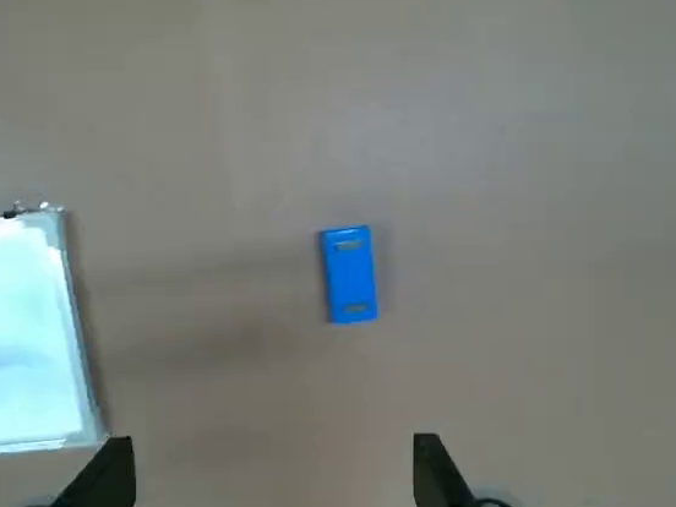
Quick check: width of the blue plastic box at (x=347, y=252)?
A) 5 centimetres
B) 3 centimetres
A)
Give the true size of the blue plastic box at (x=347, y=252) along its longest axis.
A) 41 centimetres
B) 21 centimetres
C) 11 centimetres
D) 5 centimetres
C)
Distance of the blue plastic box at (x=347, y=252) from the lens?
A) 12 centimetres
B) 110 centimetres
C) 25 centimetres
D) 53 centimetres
D)
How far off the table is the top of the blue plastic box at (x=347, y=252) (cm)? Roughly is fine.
3 centimetres
